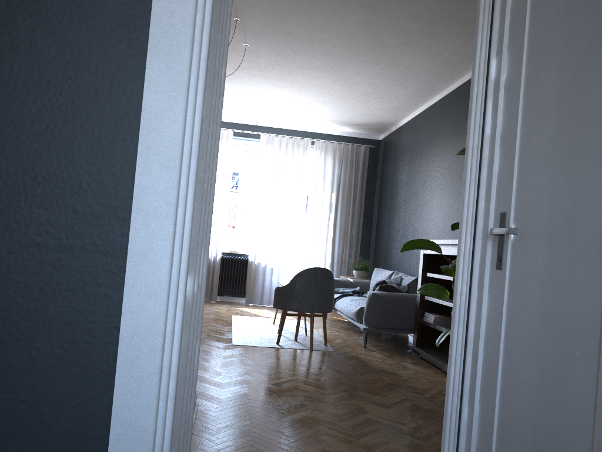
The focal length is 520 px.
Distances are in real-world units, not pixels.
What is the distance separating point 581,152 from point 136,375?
1.34 m

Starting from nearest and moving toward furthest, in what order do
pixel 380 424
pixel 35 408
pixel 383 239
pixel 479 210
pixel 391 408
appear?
pixel 35 408, pixel 479 210, pixel 380 424, pixel 391 408, pixel 383 239

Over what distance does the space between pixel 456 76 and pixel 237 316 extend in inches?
157

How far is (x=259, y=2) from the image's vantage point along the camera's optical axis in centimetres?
437

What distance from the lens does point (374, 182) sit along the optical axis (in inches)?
351

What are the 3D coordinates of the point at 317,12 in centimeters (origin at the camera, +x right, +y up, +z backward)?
(14, 190, -447)

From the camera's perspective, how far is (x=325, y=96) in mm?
6890

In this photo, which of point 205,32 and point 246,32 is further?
point 246,32

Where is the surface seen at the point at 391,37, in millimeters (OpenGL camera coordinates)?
(840, 1825, -4850)

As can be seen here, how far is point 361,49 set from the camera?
518 cm

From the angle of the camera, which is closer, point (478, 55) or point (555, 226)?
point (555, 226)

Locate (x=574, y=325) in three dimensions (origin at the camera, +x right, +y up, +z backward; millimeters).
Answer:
(770, -257, -1467)

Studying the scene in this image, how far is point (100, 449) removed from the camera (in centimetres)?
95

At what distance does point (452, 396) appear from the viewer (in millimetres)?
2019

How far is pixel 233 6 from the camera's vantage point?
449 centimetres

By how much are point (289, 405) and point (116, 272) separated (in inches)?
98.6

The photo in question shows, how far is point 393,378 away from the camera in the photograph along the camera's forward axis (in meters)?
4.19

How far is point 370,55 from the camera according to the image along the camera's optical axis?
5311 millimetres

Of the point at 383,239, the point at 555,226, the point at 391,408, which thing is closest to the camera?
the point at 555,226

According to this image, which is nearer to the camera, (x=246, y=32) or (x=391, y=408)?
(x=391, y=408)

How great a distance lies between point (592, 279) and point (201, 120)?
1.12 m

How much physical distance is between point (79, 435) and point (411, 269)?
6.16m

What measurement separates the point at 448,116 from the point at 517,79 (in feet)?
14.3
